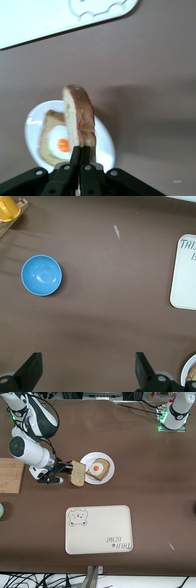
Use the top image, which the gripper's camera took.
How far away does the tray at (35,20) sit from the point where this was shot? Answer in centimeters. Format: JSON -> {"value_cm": 33.0}
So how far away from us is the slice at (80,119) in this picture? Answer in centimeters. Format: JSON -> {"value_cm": 15.4}
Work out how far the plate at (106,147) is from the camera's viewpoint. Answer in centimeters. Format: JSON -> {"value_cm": 33.2}
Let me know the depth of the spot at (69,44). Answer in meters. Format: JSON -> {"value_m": 0.324}
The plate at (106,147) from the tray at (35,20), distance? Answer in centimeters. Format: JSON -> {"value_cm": 30.7}
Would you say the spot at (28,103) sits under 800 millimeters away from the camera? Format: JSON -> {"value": true}
